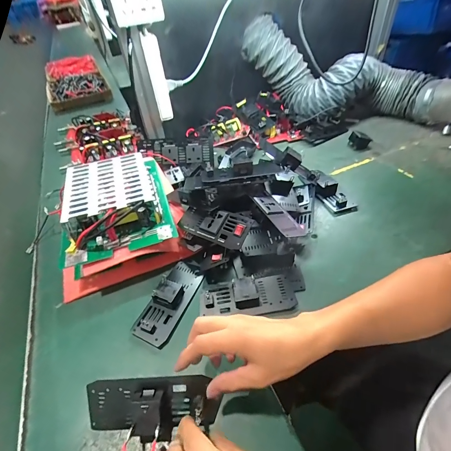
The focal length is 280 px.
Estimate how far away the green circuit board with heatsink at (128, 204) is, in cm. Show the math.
Edge pixels: (60, 259), (176, 226)
Physical size: about 21.6 cm
Size in the image = sqrt((176 - 60)^2 + (259 - 226)^2) = 121 px
Distance = focal length * physical size / size in the image = 280 * 21.6 / 121 = 50.0 cm
